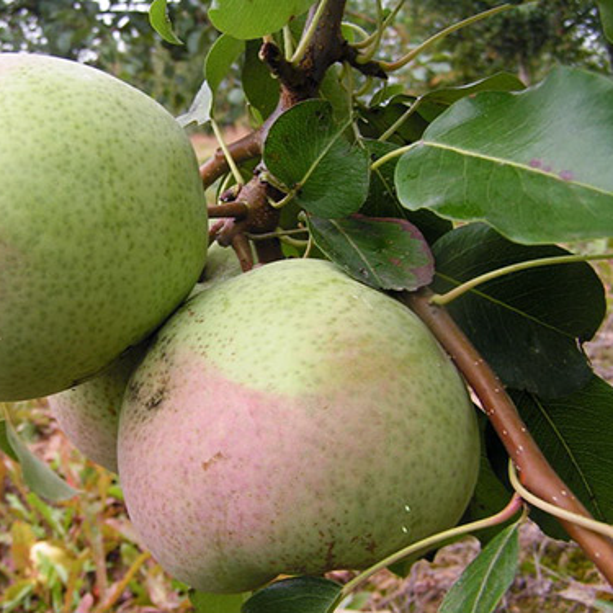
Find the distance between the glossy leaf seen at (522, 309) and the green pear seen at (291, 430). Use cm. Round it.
7 cm.

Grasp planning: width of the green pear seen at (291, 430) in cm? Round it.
8 cm.

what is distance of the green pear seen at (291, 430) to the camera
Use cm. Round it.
25 cm.

